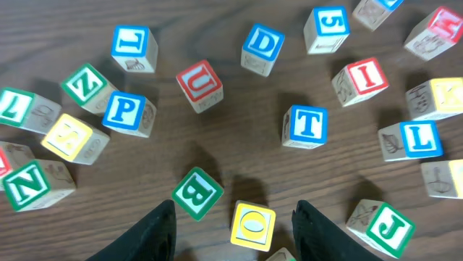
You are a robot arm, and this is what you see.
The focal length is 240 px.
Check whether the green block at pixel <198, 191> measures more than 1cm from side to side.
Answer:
Yes
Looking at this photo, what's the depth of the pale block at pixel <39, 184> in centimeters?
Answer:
About 17.6cm
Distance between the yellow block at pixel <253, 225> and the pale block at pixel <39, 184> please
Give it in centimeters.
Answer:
About 16.5cm
